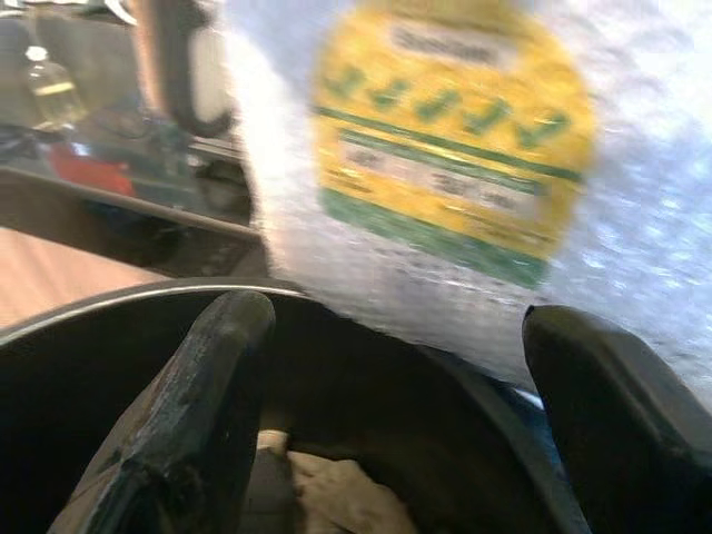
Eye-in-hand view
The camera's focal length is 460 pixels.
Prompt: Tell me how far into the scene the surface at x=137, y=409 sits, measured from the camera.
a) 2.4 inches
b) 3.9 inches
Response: a)

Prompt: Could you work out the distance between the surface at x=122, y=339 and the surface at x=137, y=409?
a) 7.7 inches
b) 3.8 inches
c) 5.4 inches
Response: a)

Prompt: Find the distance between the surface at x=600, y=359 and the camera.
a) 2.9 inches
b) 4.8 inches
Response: a)

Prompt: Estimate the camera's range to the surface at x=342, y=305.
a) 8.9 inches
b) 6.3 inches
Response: a)

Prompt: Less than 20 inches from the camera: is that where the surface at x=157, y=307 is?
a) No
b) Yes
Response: b)

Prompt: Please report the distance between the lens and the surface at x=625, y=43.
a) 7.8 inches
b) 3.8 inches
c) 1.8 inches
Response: b)

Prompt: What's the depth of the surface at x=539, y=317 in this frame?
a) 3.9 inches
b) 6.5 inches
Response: a)

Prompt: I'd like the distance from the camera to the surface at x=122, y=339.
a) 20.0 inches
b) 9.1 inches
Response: b)

